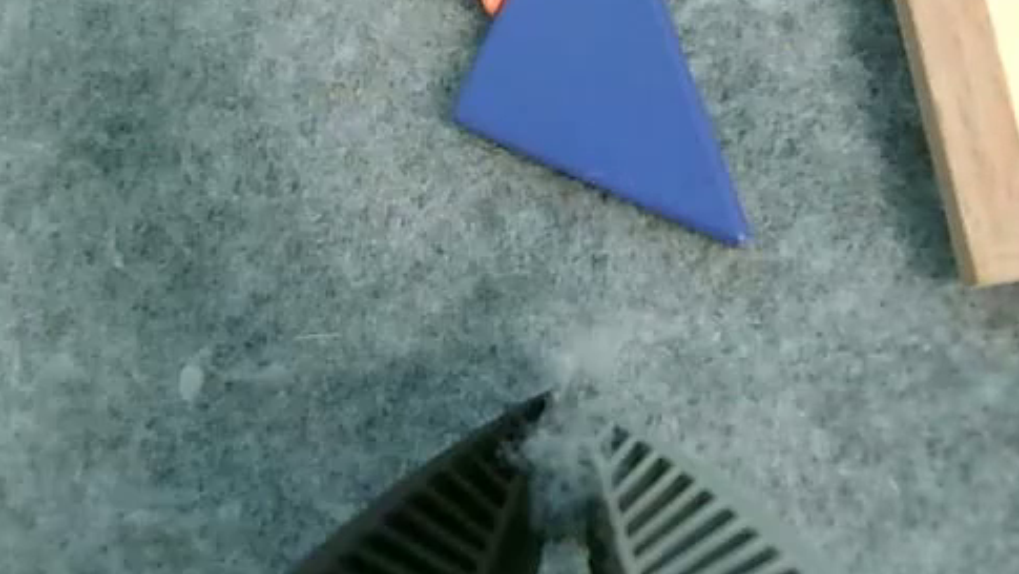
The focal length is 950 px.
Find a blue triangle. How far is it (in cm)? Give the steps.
Location: (583, 85)
Edge pixels: (457, 113), (673, 32)
Apparent size = sqrt((673 - 457)^2 + (113 - 32)^2) = 231 px
Actual size ≈ 3.4 cm
Distance = focal length * actual size / apparent size = 950 * 3.4 / 231 = 14.0 cm
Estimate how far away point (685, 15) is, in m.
0.145
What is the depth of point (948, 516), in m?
0.129
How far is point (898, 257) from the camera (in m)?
0.135
